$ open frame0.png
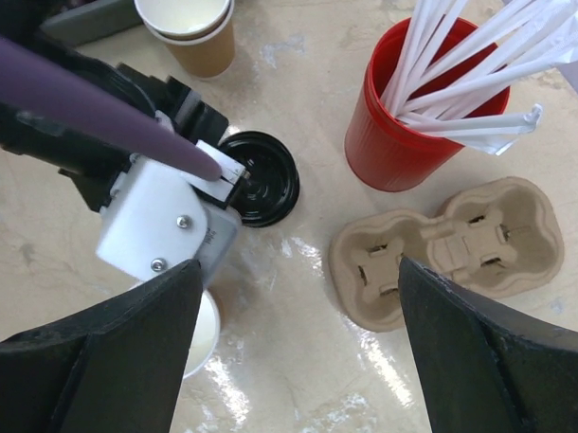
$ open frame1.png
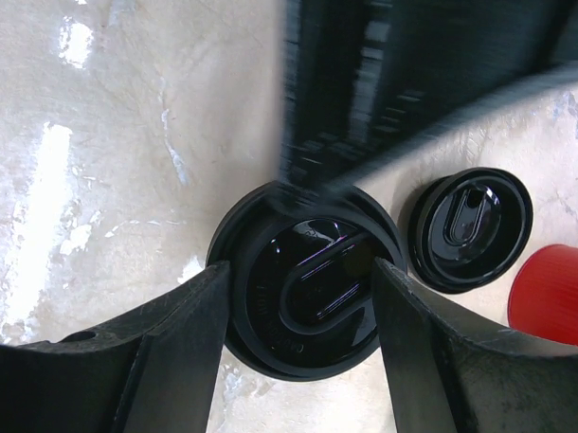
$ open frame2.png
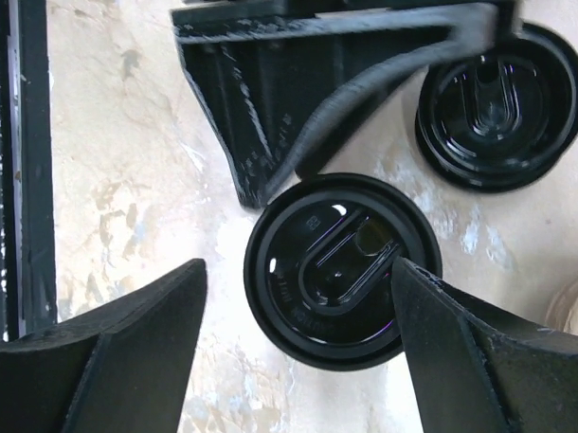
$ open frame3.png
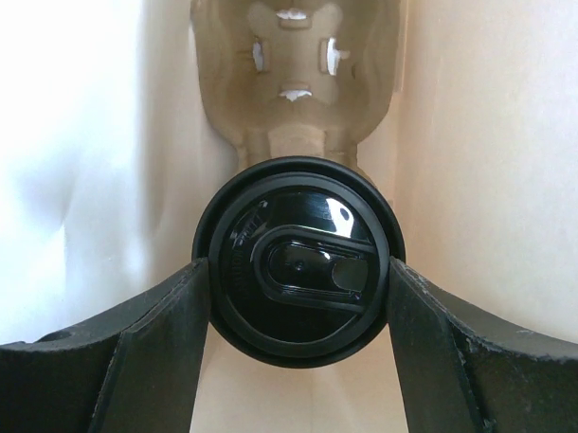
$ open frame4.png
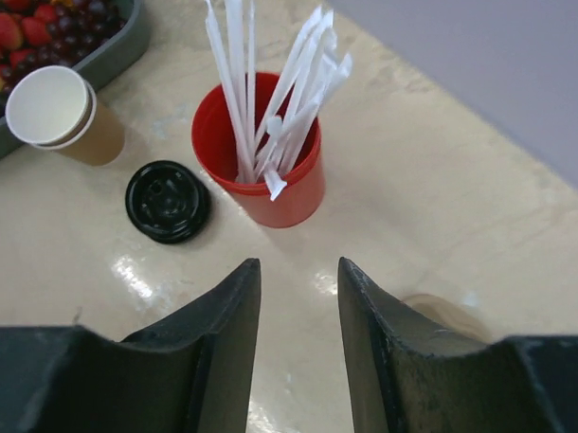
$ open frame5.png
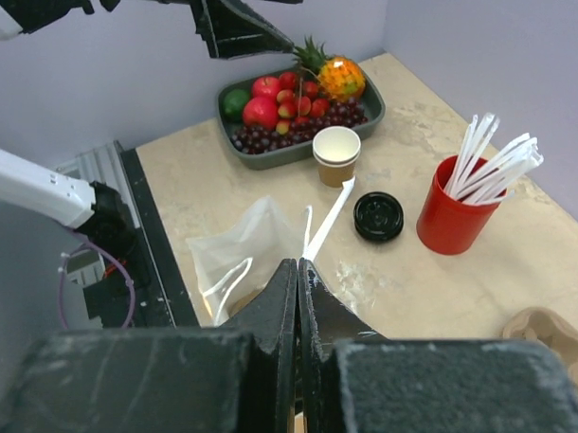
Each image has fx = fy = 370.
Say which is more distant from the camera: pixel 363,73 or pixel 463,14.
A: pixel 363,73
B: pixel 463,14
A
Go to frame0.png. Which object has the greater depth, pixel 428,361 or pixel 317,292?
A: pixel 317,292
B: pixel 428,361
A
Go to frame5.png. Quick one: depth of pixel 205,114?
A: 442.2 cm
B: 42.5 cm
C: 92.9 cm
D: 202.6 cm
C
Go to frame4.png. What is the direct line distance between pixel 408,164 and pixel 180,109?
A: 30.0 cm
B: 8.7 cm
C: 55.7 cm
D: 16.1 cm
A
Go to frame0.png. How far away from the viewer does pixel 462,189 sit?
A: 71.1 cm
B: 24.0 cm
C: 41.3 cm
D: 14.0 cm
C
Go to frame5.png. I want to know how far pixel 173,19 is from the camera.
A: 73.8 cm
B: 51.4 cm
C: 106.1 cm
A
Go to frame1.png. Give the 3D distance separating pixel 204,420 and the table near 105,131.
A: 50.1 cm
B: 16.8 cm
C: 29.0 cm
B
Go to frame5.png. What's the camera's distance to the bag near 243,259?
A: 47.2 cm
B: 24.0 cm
A
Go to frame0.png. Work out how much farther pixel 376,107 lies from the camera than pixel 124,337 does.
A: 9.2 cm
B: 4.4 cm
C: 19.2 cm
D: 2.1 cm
C
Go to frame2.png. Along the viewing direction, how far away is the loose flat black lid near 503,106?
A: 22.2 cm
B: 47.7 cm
A
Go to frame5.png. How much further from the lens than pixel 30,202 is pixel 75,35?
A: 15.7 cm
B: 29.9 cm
A
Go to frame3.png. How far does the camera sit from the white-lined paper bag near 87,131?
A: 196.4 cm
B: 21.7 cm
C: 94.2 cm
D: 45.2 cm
B
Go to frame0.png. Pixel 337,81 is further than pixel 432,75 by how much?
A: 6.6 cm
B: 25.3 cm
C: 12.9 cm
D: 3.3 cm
C
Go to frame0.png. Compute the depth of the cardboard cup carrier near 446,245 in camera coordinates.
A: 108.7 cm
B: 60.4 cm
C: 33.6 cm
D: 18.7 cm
C
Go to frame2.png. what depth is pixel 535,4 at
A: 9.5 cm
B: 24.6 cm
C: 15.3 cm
B
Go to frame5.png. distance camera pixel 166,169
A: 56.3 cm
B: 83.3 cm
B
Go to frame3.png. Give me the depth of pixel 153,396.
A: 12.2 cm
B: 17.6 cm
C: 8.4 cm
C
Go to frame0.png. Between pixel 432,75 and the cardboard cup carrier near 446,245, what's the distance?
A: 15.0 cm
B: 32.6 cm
A
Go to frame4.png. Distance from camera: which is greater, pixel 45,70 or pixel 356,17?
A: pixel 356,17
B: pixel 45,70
A
